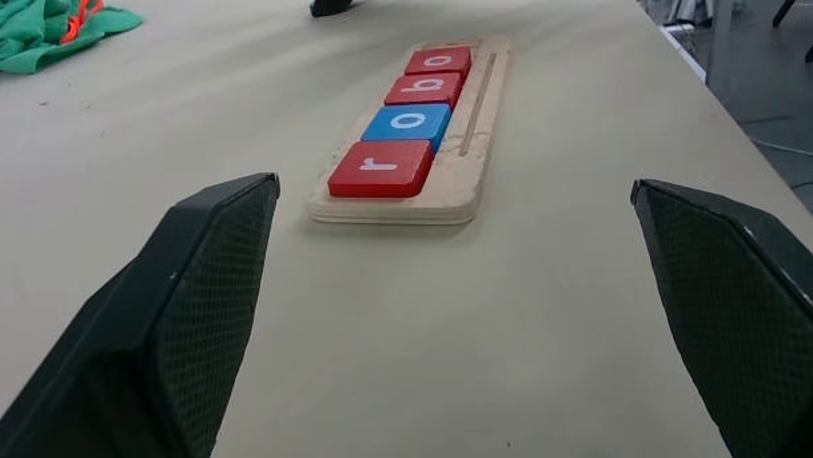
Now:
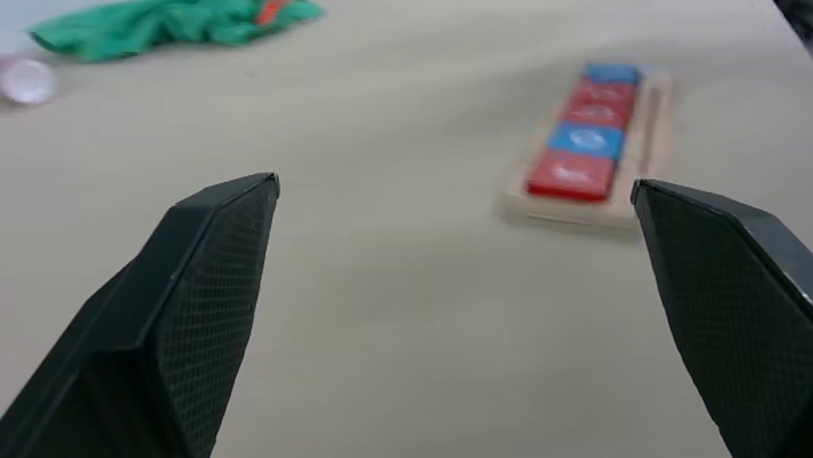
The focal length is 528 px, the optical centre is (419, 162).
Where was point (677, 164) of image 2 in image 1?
[505, 135]
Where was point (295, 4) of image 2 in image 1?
[110, 16]
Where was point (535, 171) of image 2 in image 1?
[340, 171]
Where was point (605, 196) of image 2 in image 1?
[416, 188]
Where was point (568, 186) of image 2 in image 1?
[374, 181]
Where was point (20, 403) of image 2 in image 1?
on the gripper
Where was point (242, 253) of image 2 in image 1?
on the gripper
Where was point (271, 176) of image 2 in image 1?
on the gripper
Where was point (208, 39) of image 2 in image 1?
out of view
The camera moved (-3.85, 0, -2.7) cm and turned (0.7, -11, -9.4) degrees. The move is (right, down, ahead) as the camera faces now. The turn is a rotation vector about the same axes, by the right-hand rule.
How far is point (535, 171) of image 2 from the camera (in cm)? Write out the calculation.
In image 1: (340, 171)
Lens distortion: small
Without the rotation = (340, 171) rotated by (-0.7, 11, 9.4) degrees = (441, 173)
Parallax in x = 441 - 535 = -94 px
Pixels from centre = 441 - 419 = 22 px
Depth = (focal length · move right - pixels from centre · move ahead) / parallax = (528 · (-3.85) - 22 · (-2.7)) / (-94) = (-2032.8 - (-59.4)) / (-94) = -1973.4 / (-94) = 21.0 cm
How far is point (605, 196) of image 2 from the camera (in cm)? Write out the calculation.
In image 1: (416, 188)
Lens distortion: small
Without the rotation = (416, 188) rotated by (-0.7, 11, 9.4) degrees = (513, 203)
Parallax in x = 513 - 605 = -92 px
Pixels from centre = 513 - 419 = 94 px
Depth = (focal length · move right - pixels from centre · move ahead) / parallax = (528 · (-3.85) - 94 · (-2.7)) / (-92) = (-2032.8 - (-253.8)) / (-92) = -1779 / (-92) = 19.3 cm
